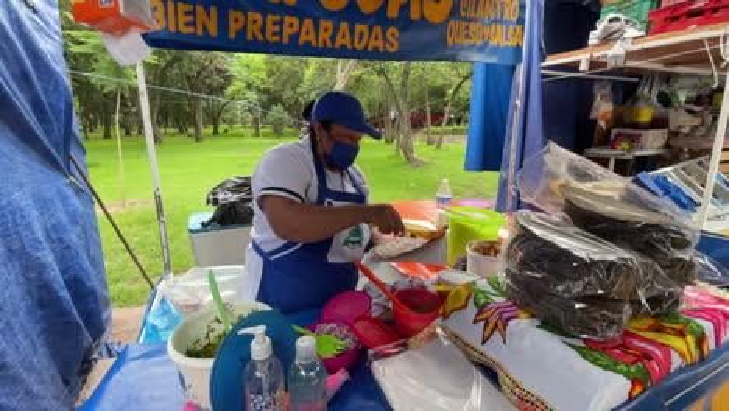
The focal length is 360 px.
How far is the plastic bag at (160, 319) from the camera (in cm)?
193.5
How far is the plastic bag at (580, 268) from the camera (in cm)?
78.1
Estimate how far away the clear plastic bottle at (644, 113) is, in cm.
348.6
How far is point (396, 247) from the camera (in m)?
1.920
